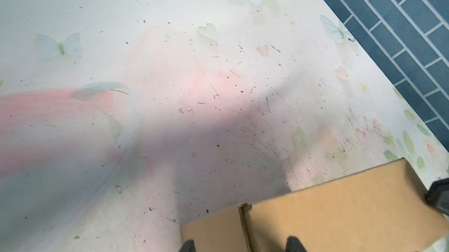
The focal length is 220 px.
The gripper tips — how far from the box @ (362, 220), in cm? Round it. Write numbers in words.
eight centimetres
